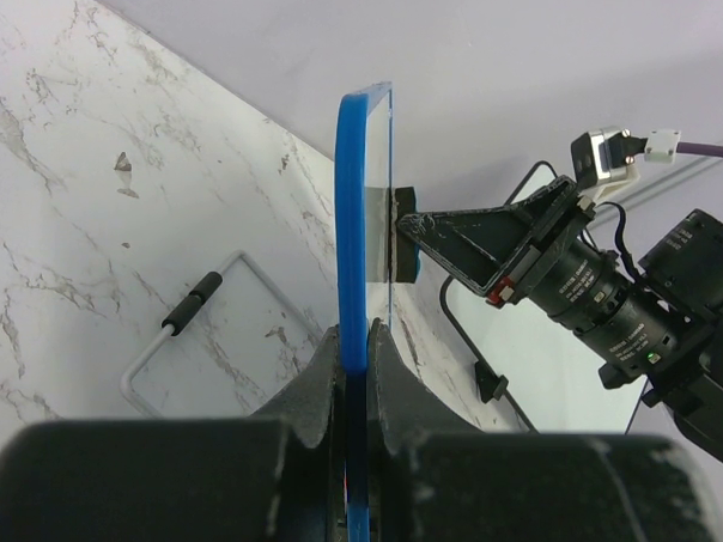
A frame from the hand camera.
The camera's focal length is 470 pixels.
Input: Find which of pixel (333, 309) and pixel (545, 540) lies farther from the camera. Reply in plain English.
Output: Ranking pixel (333, 309) and pixel (545, 540) by depth, the farther comes out as pixel (333, 309).
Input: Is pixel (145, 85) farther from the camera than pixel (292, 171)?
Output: no
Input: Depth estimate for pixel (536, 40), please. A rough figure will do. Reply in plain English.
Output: The distance between the lens and pixel (536, 40) is 0.50 metres.
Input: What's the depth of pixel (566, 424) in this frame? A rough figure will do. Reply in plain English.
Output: The z-distance from the camera to pixel (566, 424) is 0.63 metres.
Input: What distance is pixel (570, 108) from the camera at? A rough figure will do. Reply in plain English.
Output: Along the camera's viewing axis, pixel (570, 108) is 0.62 metres out.
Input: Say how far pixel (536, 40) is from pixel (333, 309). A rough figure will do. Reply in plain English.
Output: Pixel (333, 309) lies at a distance from pixel (536, 40) of about 0.36 metres.
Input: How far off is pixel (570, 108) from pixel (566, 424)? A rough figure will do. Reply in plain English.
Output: As the crow flies, pixel (566, 424) to pixel (570, 108) is 0.43 metres.
